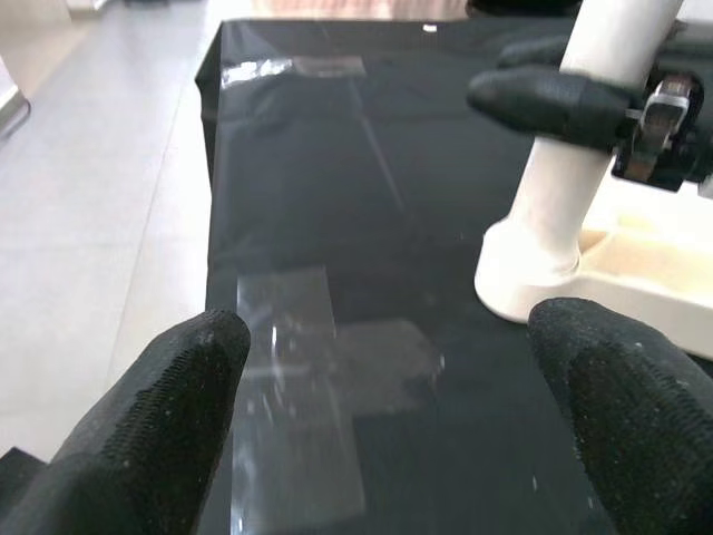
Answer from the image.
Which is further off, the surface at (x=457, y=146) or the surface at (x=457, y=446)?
the surface at (x=457, y=146)

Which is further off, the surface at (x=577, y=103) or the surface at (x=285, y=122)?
the surface at (x=285, y=122)

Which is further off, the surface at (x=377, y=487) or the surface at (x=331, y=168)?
the surface at (x=331, y=168)

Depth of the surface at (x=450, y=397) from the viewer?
24.7 centimetres

